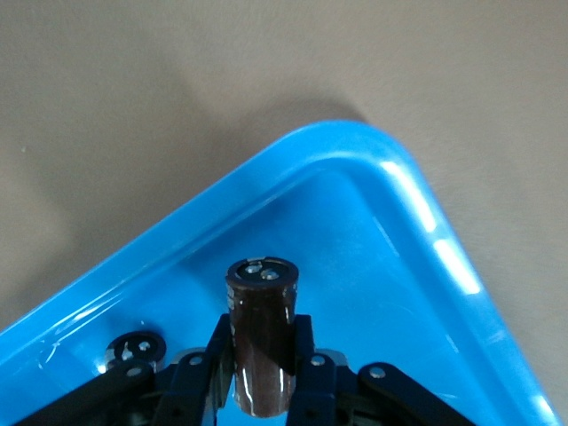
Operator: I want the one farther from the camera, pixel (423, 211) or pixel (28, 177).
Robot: Pixel (28, 177)
